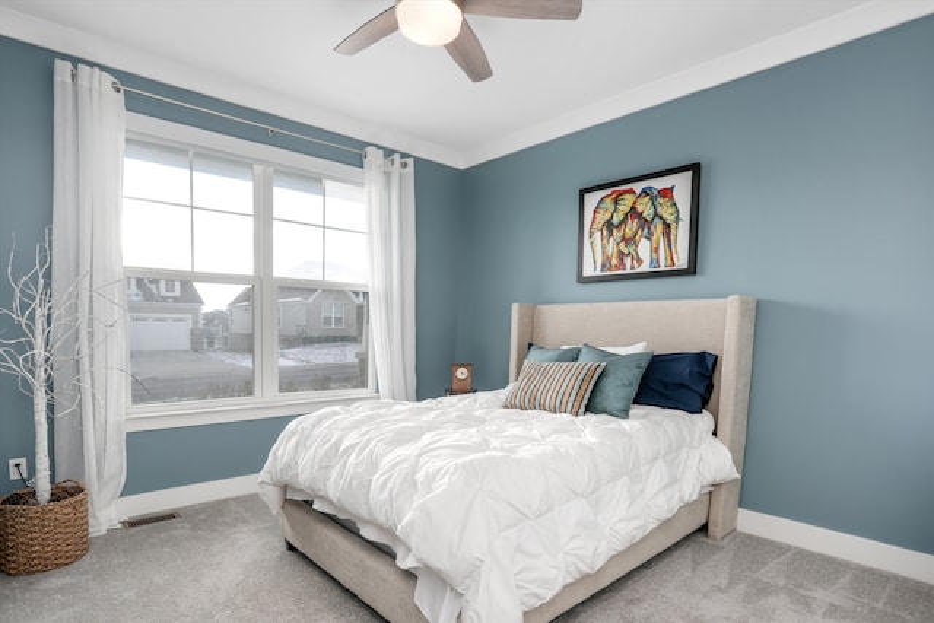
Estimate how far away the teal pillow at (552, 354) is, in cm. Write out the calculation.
Opposite edges: (526, 353), (579, 354)
True size ≈ 33.6 cm
Apparent size = √((579 - 526)² + (354 - 353)²) = 53 px
Focal length ≈ 490 px
Distance = focal length · true size / apparent size = 490 · 33.6 / 53 = 310.6 cm
